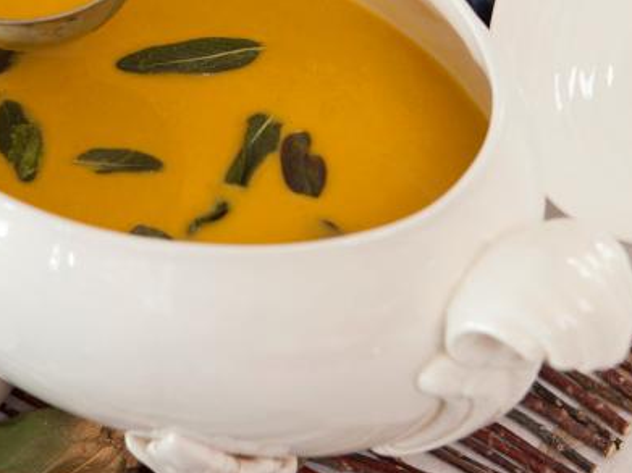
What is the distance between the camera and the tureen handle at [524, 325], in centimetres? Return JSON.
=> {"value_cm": 72.9}
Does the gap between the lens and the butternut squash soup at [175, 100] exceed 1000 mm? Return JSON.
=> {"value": false}
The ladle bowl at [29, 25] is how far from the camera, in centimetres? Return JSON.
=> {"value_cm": 81.8}
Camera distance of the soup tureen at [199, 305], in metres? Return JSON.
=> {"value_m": 0.747}
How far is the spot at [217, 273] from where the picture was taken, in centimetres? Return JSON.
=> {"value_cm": 74.5}
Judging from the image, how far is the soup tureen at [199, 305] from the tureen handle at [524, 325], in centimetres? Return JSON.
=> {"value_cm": 11.0}
